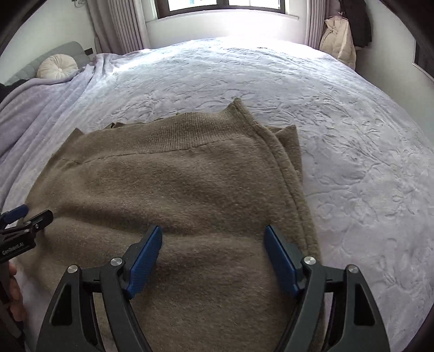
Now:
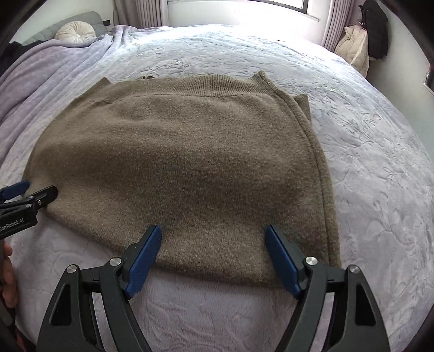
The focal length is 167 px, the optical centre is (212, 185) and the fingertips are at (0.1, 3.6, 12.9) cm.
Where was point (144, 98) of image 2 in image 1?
[106, 164]
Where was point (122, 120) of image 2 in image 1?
[85, 195]
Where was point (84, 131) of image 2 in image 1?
[60, 201]
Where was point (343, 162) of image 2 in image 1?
[343, 214]
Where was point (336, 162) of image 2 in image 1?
[334, 218]
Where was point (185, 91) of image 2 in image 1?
[149, 146]
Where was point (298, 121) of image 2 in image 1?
[284, 177]
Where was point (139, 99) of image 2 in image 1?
[102, 164]
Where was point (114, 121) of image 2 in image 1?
[78, 196]
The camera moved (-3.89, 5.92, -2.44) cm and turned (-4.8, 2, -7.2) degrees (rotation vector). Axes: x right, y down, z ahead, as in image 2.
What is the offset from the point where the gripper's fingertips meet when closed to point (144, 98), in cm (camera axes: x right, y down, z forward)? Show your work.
Same point in image 1: (106, 164)
Lens distortion: too large to triangulate
Depth: about 19.1 cm
Right of the camera: about -9.1 cm
Down from the camera: about -11.7 cm
From the fingertips = (right, down, depth) - fingertips = (-9.1, -11.7, 19.1) - (0.1, 3.6, 12.9) = (-9.2, -15.3, 6.2) cm
Between the fingers? no
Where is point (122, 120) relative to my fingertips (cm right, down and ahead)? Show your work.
Same point in image 1: (85, 195)
Lens distortion: too large to triangulate
Depth: about 16.8 cm
Right of the camera: about -10.6 cm
Down from the camera: about -7.7 cm
From the fingertips = (right, down, depth) - fingertips = (-10.6, -7.7, 16.8) - (0.1, 3.6, 12.9) = (-10.7, -11.3, 3.9) cm
Between the fingers? no
